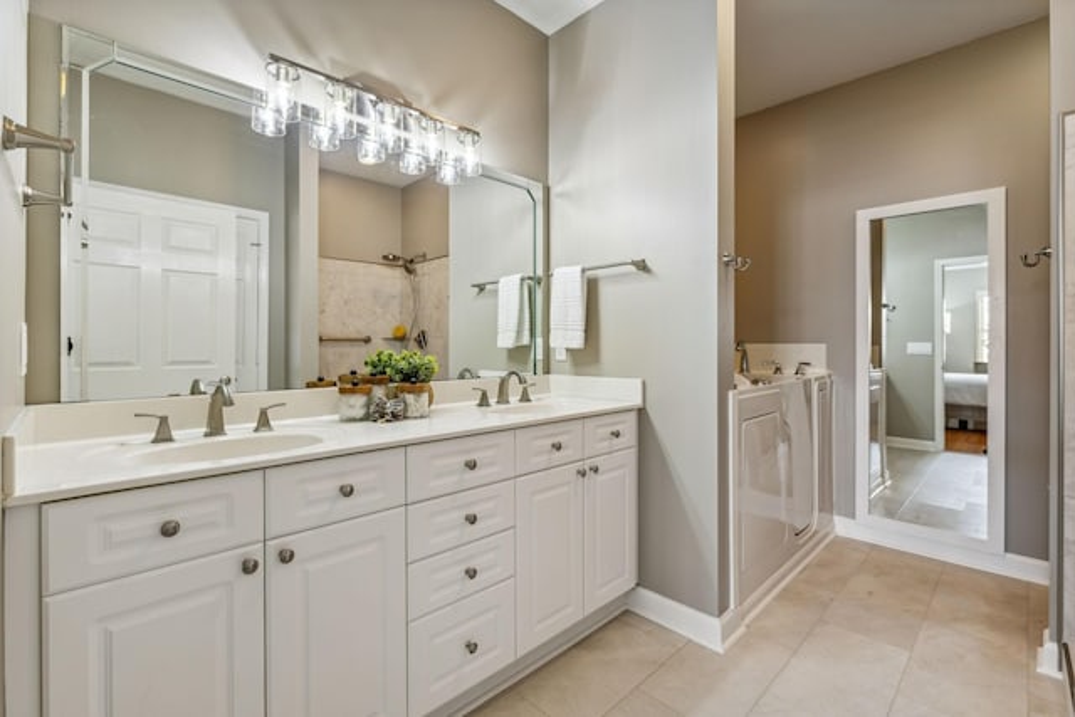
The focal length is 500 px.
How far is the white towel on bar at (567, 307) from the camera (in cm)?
228.3
